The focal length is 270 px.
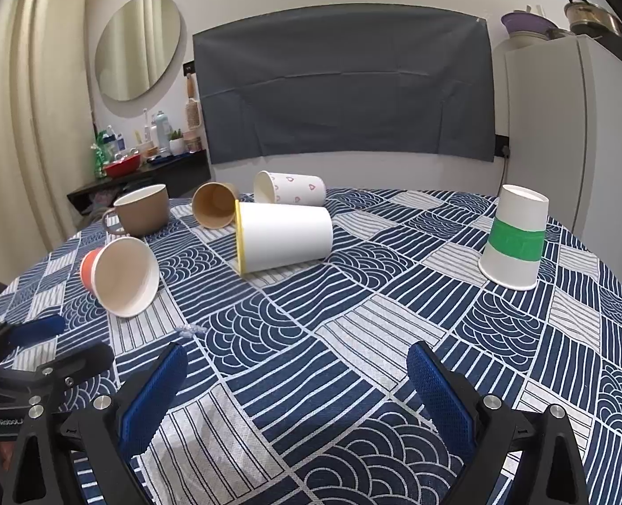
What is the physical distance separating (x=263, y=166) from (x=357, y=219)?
758mm

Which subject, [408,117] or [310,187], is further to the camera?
[408,117]

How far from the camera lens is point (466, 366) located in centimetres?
15.2

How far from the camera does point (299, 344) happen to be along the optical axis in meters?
0.19

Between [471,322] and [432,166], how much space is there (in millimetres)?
889

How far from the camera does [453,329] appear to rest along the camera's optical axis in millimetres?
186

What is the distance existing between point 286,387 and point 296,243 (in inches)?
5.31

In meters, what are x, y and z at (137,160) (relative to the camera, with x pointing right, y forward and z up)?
(-0.686, 0.894, 0.382)

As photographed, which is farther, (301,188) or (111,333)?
(301,188)

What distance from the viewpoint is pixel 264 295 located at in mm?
240

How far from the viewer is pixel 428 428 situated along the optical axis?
120 mm

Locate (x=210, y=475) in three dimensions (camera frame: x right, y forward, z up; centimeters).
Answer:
(-5.1, 9.9, -11.6)

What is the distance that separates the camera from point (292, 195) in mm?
367

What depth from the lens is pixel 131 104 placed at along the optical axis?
0.95 metres

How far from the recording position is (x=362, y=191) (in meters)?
0.49

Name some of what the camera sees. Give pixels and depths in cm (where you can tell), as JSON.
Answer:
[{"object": "heart-print cup", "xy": [291, 188], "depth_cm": 36.5}, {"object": "brown cup", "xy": [213, 205], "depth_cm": 40.8}, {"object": "orange-banded cup", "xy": [122, 277], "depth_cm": 21.6}, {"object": "small clear scrap", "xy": [190, 331]}, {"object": "tan ceramic mug", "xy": [141, 214], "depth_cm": 37.2}, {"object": "green-banded cup", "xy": [515, 240], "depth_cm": 20.6}]

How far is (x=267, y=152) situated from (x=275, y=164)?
5.5 centimetres

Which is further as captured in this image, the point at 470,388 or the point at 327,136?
the point at 327,136
